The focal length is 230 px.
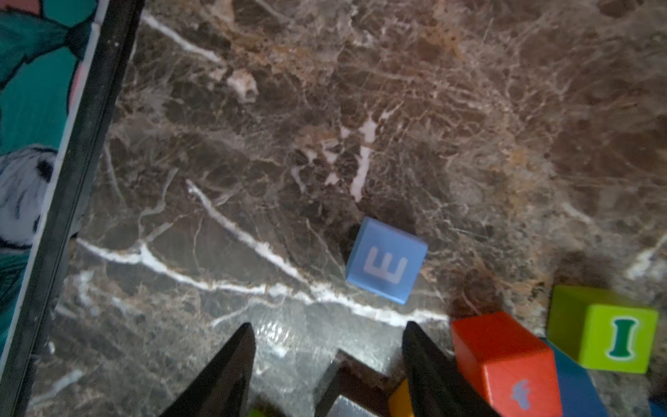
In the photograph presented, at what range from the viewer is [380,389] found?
0.130 metres

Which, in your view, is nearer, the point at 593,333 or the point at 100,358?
the point at 593,333

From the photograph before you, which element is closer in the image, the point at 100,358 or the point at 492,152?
the point at 492,152

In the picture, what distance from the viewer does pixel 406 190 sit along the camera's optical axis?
0.121 m

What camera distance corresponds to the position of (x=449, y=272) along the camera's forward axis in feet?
0.403

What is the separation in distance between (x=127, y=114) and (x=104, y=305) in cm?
10.3

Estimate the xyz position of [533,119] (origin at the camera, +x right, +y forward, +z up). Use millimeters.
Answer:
(101, 114, 38)

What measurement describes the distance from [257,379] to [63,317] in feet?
0.390

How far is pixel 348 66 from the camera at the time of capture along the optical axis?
11.7 cm

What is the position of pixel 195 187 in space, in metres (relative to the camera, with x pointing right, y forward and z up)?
(-0.071, 0.126, 0.007)

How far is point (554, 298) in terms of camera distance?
0.389ft

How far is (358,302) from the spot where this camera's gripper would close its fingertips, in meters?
0.036

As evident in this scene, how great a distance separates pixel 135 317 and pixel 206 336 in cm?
4.3

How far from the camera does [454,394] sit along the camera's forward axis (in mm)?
61

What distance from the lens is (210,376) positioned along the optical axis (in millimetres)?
67

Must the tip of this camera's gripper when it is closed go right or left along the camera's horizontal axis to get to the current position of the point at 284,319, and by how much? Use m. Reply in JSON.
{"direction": "left", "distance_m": 0.024}

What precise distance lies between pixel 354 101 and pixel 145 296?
15.3cm

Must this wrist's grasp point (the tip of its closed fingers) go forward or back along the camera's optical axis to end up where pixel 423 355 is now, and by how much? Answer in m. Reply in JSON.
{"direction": "back", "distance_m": 0.019}

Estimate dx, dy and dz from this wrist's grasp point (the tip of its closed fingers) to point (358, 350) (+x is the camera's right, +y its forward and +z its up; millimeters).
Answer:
(17, 34, -26)

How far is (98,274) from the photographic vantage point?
133 mm

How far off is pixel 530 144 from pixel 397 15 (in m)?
0.088

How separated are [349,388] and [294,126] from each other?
130 mm

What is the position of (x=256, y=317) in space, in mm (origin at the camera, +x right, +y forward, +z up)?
(-40, 130, -60)

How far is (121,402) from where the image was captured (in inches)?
5.49
